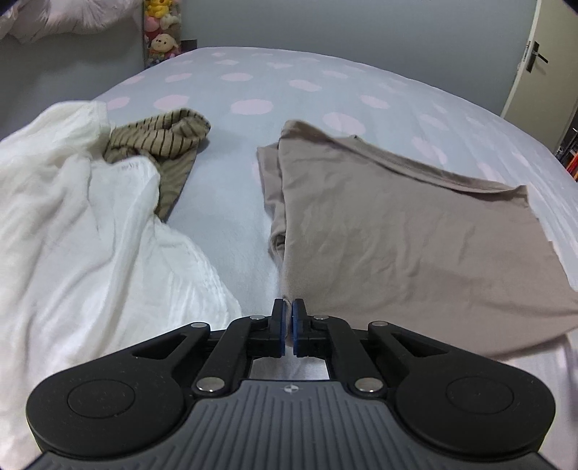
Which is more close to camera, the spot at (190, 354) or the spot at (201, 254)? Return JSON.
Answer: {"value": "spot at (190, 354)"}
Compute the depth of the spot at (117, 302) in camera coordinates. In centimeters, please. No need to be exact. Return JSON.
Answer: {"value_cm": 15}
does the spot at (365, 164) sit closer to the lens than the spot at (296, 271) does
Return JSON.
Answer: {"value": false}
